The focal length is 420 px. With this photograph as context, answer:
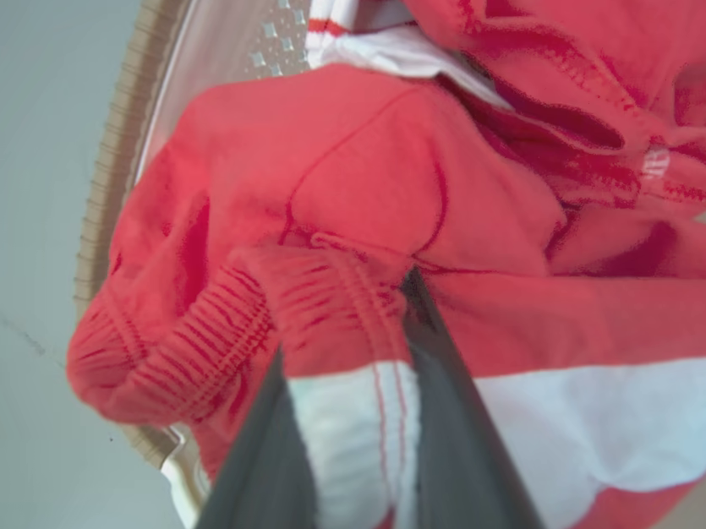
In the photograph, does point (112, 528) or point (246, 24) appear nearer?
point (246, 24)

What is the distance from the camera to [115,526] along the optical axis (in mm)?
427

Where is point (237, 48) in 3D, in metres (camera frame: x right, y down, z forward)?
(-0.047, -0.089, 0.168)

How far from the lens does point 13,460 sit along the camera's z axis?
0.44 m

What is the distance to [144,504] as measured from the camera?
410 millimetres

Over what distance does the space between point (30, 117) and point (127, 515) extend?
1.237 feet

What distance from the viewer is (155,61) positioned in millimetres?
141

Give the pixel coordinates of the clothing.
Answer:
(379,163)

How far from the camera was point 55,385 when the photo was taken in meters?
0.40

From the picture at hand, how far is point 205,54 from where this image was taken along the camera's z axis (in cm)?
15.6

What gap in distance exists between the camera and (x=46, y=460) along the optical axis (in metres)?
0.43

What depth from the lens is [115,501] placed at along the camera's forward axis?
418mm

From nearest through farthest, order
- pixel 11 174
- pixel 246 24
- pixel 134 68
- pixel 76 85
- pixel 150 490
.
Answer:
1. pixel 134 68
2. pixel 246 24
3. pixel 76 85
4. pixel 11 174
5. pixel 150 490

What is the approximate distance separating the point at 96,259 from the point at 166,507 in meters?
0.35

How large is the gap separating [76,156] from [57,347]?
0.576 ft

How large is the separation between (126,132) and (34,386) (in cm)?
37.9

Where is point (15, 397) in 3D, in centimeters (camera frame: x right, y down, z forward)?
(-32.8, 13.0, 41.6)

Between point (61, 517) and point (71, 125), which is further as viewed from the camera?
point (61, 517)
